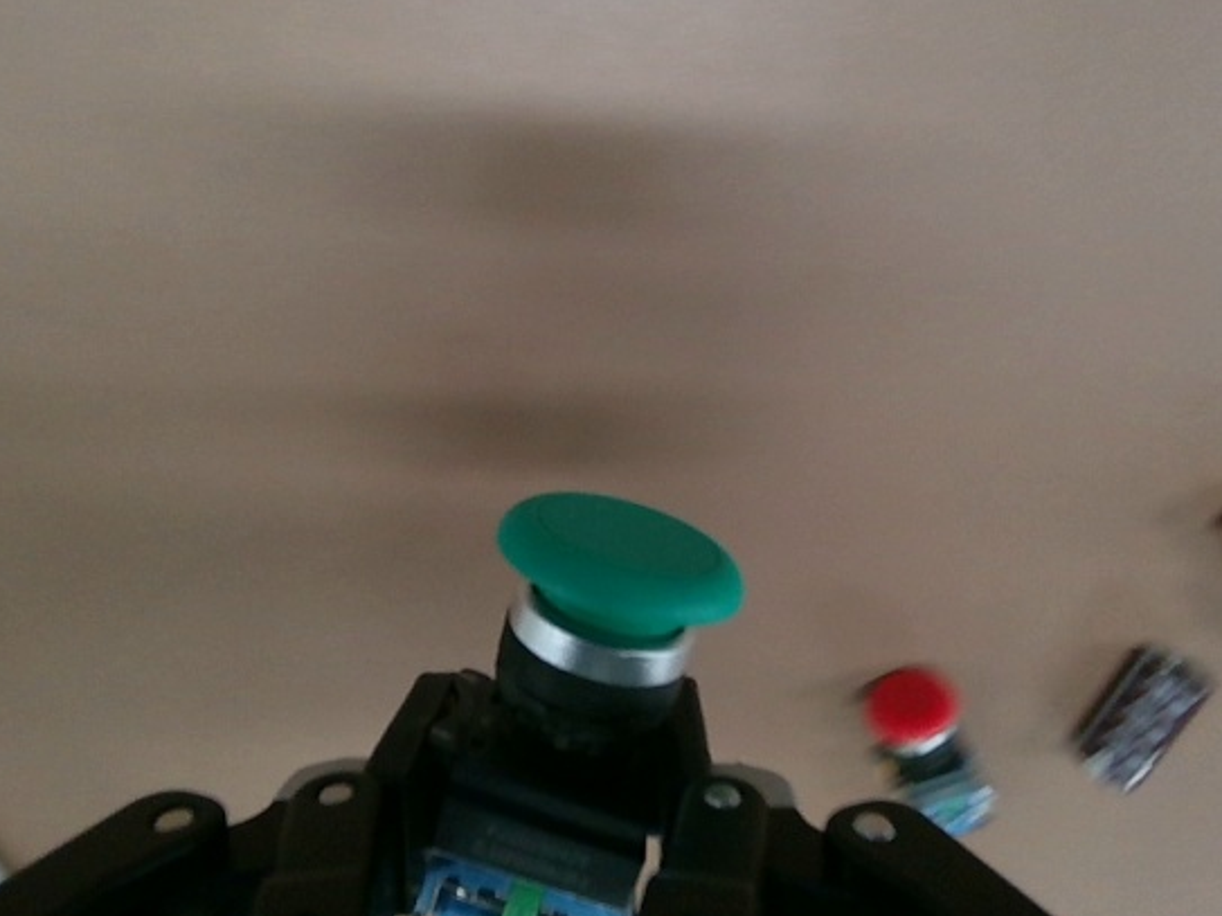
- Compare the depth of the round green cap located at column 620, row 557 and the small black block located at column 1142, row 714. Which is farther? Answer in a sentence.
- Given the round green cap located at column 620, row 557 and the small black block located at column 1142, row 714, the farther one from the lens is the small black block.
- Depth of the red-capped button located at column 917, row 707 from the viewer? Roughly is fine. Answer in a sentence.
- In this image, the depth of the red-capped button located at column 917, row 707 is roughly 38 cm.
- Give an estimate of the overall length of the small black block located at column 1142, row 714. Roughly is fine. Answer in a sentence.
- From one end to the other, the small black block located at column 1142, row 714 is roughly 7 cm.
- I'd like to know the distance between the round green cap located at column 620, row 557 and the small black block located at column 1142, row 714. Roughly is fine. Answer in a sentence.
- The real-world distance between the round green cap located at column 620, row 557 and the small black block located at column 1142, row 714 is approximately 36 cm.
